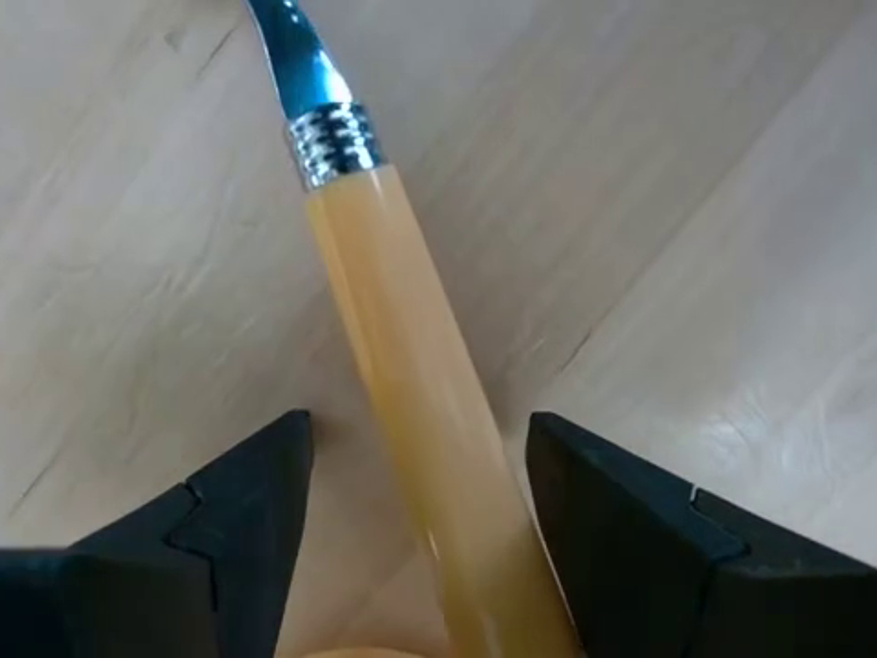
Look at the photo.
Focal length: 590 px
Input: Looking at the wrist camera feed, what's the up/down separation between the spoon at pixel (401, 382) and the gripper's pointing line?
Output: 0.019 meters up
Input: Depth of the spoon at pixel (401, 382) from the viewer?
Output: Approx. 0.088 meters
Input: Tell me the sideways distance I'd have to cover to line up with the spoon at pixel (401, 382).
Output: 0.004 meters to the left
